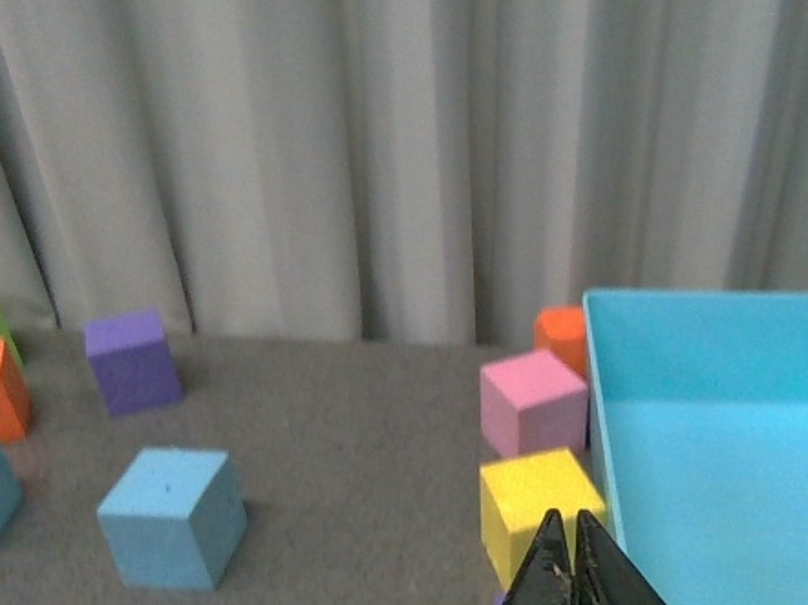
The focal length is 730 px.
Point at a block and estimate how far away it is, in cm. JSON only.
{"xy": [172, 520], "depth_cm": 41.3}
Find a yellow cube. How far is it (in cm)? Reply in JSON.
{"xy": [531, 485], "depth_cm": 43.4}
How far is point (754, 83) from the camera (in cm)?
56.9
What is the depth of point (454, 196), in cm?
63.9
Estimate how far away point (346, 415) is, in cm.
60.8
